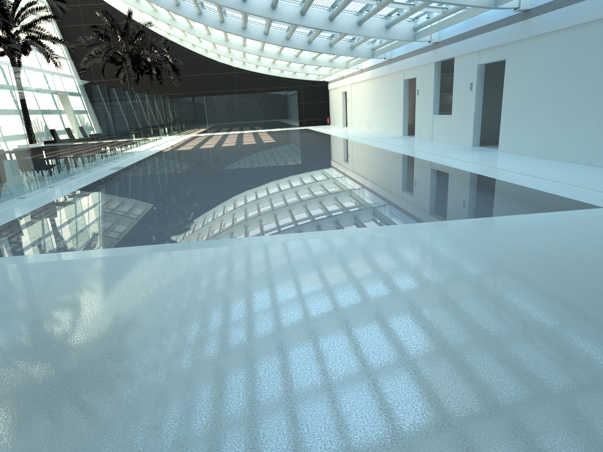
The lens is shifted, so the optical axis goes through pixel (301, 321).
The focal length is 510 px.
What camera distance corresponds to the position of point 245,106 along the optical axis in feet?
129

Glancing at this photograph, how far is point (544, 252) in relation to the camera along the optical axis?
4888mm

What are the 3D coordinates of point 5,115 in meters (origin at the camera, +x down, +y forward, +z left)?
(-4.38, 10.89, 6.29)

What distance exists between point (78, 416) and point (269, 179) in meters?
9.68

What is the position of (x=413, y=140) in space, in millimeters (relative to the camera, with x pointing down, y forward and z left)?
(-7005, 19846, -4314)

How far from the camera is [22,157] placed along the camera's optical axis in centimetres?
1155

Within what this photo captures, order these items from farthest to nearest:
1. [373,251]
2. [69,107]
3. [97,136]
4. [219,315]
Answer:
[97,136], [69,107], [373,251], [219,315]

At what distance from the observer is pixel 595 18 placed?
9.73 metres

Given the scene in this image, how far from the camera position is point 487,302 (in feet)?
12.4

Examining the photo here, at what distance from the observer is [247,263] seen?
514cm

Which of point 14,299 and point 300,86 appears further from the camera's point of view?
point 300,86

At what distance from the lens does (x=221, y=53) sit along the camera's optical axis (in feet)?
108

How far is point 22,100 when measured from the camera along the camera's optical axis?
11.8 metres

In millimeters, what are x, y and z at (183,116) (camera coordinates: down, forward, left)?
(-15579, 39059, 8983)

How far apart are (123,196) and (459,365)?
30.5 ft

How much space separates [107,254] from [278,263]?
2.21 m

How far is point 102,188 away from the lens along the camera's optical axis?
1193cm

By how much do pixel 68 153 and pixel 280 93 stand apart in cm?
2816

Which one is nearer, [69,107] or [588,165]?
[588,165]

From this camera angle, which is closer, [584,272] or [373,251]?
[584,272]

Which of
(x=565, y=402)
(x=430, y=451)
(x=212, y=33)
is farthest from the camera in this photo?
(x=212, y=33)

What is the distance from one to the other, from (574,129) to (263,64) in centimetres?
2741

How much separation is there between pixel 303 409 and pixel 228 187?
8.99 m
